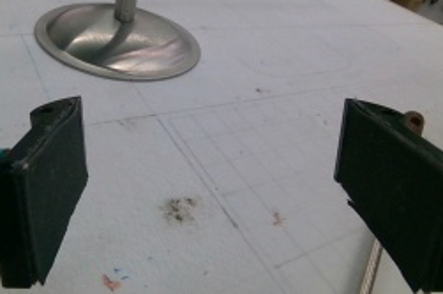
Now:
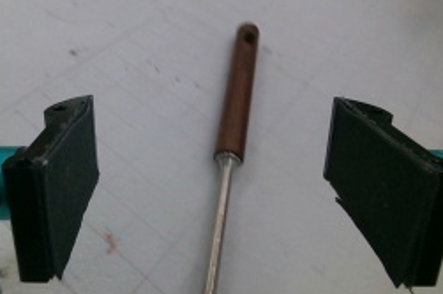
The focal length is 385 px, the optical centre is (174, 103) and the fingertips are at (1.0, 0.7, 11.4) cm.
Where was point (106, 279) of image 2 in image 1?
[271, 240]
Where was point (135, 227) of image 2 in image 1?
[298, 216]
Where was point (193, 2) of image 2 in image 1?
[360, 89]
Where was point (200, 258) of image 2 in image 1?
[354, 256]
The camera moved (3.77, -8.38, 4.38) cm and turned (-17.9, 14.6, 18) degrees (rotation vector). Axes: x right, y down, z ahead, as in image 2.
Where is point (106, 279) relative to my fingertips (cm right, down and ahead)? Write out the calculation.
In image 1: (271, 240)
Lens distortion: small
Corrected for the turn = (271, 240) rotated by (17.9, -14.6, -18) degrees = (186, 95)
Parallax in y = 95 - 279 = -184 px
Pixels from centre = 95 - 103 = -8 px
Depth = (focal length × move down - pixels from centre × move ahead) / parallax = (385 × (-8.38) - (-8) × 4.38) / (-184) = (-3226.3 - (-35.04)) / (-184) = -3191.26 / (-184) = 17.3 cm
Right of the camera = (x - centre x) × depth / focal length = (106 - 174) × 17.3 / 385 = -3.1 cm
Down from the camera = (y - centre y) × depth / focal length = (279 - 103) × 17.3 / 385 = 7.9 cm
From the fingertips = (right, down, depth) - fingertips = (-3.1, 7.9, 17.3) - (1.0, 0.7, 11.4) = (-4.1, 7.2, 5.9) cm
Between the fingers? no
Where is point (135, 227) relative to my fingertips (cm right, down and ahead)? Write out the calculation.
In image 1: (298, 216)
Lens distortion: small
Corrected for the turn = (298, 216) rotated by (17.9, -14.6, -18) degrees = (203, 66)
Parallax in y = 66 - 227 = -161 px
Pixels from centre = 66 - 103 = -37 px
Depth = (focal length × move down - pixels from centre × move ahead) / parallax = (385 × (-8.38) - (-37) × 4.38) / (-161) = (-3226.3 - (-162.06)) / (-161) = -3064.24 / (-161) = 19.0 cm
Right of the camera = (x - centre x) × depth / focal length = (135 - 174) × 19.0 / 385 = -1.9 cm
Down from the camera = (y - centre y) × depth / focal length = (227 - 103) × 19.0 / 385 = 6.1 cm
From the fingertips = (right, down, depth) - fingertips = (-1.9, 6.1, 19.0) - (1.0, 0.7, 11.4) = (-2.9, 5.4, 7.6) cm
Between the fingers? no
